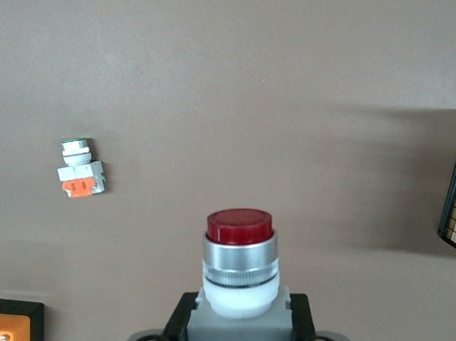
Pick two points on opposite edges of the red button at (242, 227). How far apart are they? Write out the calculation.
True span ≈ 2.2 cm
Edges: (208, 227), (271, 227)
Apparent span = 271 - 208 = 63 px
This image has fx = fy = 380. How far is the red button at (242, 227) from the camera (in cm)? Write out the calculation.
Depth = focal length * true span / apparent span = 380 * 2.2 / 63 = 13.3 cm
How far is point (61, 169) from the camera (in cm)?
40.3
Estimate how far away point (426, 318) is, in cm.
48.8
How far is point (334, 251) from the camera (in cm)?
46.4
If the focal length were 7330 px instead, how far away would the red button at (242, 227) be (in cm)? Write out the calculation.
Depth = focal length * true span / apparent span = 7330 * 2.2 / 63 = 256.0 cm
